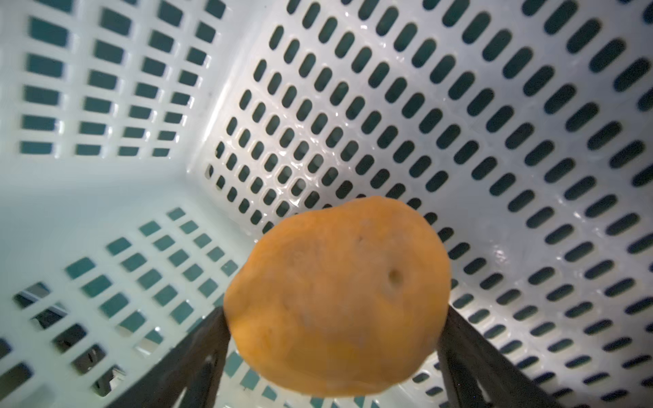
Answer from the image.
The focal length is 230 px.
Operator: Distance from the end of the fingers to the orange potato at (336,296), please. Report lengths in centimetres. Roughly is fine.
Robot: 3 cm
